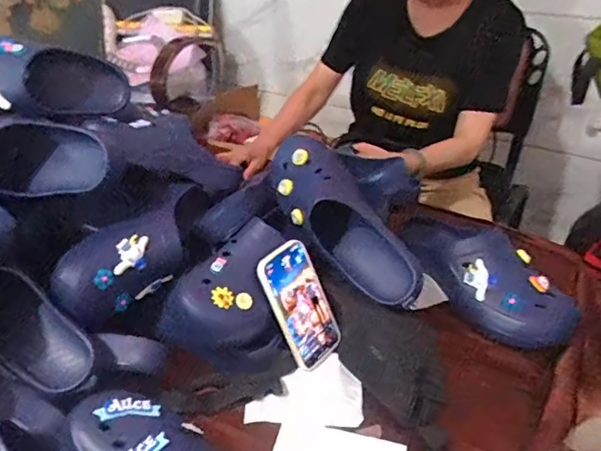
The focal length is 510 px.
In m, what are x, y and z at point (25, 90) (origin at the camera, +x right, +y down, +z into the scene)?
(-0.368, -0.181, 0.653)

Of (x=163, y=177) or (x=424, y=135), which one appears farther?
(x=424, y=135)

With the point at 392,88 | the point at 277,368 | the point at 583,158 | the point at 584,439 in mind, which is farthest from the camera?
the point at 583,158

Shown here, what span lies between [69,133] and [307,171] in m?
0.33

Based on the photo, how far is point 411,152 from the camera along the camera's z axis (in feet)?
3.53

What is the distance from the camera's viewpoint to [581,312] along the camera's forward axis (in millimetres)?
722

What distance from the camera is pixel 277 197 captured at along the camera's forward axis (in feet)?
2.53

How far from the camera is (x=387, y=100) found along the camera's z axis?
46.96 inches

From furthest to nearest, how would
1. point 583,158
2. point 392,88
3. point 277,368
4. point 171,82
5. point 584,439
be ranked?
1. point 171,82
2. point 583,158
3. point 392,88
4. point 584,439
5. point 277,368

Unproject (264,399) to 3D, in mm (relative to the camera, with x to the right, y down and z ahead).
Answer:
(-47, 223, 647)

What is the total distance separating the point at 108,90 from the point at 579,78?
3.040 feet

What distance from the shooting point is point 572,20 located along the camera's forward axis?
1.53 m

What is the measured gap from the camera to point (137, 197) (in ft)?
2.33

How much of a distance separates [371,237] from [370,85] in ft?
1.99

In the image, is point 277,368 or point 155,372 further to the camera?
point 277,368

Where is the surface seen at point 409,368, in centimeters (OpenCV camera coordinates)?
(13.6, 18.0, 65.0)

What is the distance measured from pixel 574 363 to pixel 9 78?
84.9 centimetres

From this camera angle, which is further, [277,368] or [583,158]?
[583,158]

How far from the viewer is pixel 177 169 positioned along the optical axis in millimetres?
764

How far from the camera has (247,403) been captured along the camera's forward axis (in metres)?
0.64

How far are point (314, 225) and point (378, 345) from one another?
7.18 inches

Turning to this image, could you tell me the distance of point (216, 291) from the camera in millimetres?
621

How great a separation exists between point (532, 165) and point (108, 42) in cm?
162.6
